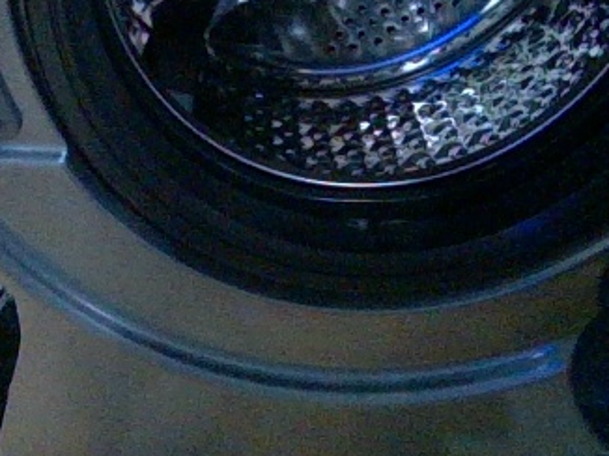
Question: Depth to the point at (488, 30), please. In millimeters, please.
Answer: approximately 662 mm

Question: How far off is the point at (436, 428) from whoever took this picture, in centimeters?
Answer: approximately 55.8 cm

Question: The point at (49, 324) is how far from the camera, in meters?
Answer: approximately 0.471 m

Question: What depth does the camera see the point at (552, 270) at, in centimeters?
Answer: approximately 48.0 cm

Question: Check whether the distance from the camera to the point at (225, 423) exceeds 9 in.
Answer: yes

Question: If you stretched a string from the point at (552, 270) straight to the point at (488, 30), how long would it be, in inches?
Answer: approximately 10.6 in

